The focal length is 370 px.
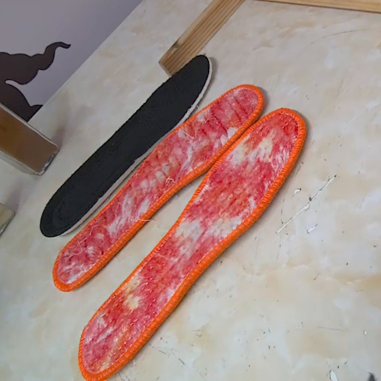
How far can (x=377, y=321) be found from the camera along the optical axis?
0.19 metres

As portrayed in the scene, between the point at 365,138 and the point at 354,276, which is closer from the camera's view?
the point at 354,276

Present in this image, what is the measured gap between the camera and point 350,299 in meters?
0.20

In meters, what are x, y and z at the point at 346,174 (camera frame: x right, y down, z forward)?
(0.111, -0.011, 0.247)

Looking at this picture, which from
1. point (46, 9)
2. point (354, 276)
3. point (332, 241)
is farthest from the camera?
point (46, 9)

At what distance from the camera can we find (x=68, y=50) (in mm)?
698

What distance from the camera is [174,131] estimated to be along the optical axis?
38.4 centimetres

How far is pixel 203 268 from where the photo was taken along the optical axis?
0.902 ft

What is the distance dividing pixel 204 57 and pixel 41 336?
11.56 inches

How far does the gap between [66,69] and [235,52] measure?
384 mm

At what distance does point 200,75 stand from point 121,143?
10.8 centimetres

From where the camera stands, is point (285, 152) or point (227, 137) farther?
point (227, 137)

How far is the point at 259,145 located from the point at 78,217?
19.7 centimetres

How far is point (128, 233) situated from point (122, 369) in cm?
10.7

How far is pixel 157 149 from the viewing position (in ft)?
1.26

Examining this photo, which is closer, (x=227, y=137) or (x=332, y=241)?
(x=332, y=241)

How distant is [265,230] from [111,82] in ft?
1.16

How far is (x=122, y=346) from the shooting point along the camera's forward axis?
285 mm

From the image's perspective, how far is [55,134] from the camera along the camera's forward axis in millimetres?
556

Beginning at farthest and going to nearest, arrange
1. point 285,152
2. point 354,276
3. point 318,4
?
point 318,4, point 285,152, point 354,276

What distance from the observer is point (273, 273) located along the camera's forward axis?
24.5cm

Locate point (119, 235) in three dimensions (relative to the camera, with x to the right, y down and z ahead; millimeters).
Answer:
(-57, 37, 355)

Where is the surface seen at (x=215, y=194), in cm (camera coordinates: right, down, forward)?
(2.3, 0.3, 30.7)
